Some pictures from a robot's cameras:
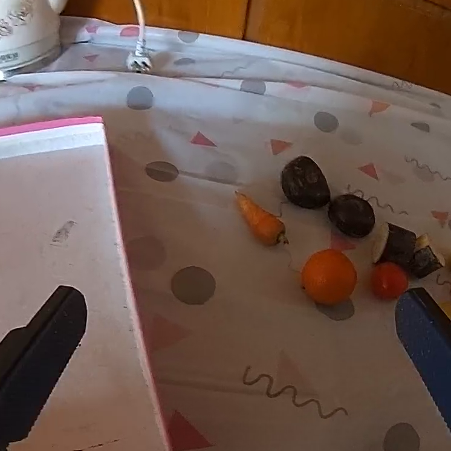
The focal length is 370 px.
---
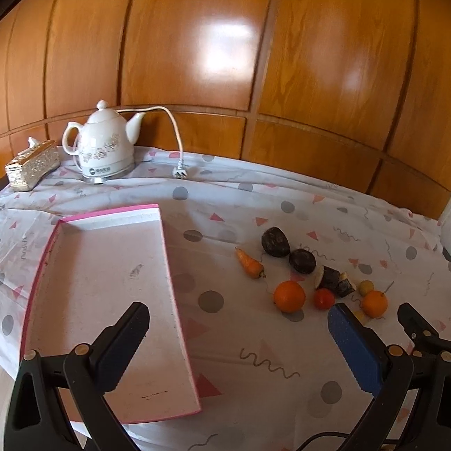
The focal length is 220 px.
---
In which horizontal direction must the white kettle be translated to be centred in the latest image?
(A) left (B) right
(B)
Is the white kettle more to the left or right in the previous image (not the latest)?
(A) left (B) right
(A)
